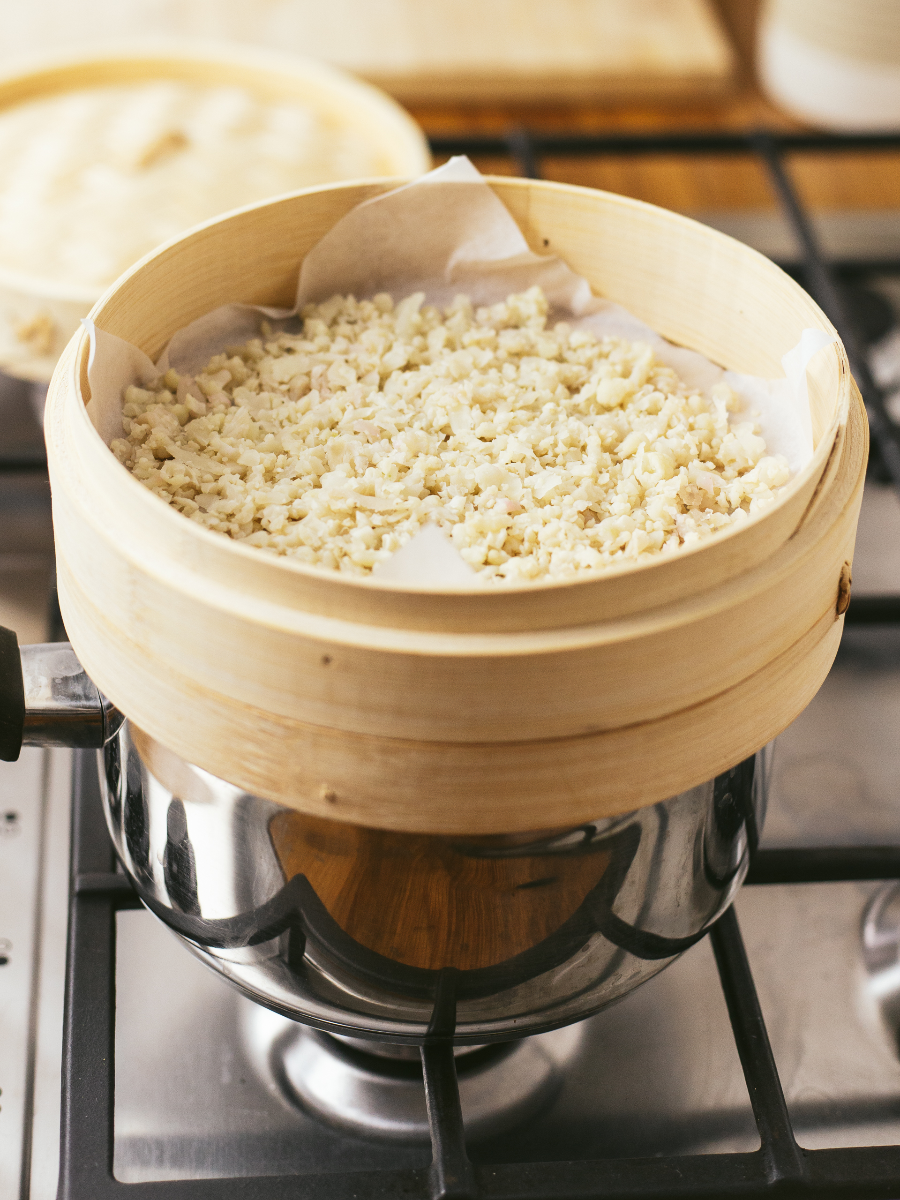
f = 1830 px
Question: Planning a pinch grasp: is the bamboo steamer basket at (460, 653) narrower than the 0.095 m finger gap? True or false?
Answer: false

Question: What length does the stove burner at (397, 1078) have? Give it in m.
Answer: 0.108 m, roughly.

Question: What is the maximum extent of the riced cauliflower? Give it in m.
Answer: Roughly 0.213 m at its longest.

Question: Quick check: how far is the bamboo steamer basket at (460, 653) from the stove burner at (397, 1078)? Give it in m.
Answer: Close to 0.231 m.

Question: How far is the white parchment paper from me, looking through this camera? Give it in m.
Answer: About 0.651 m.

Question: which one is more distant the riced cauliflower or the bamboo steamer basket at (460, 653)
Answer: The riced cauliflower is further.

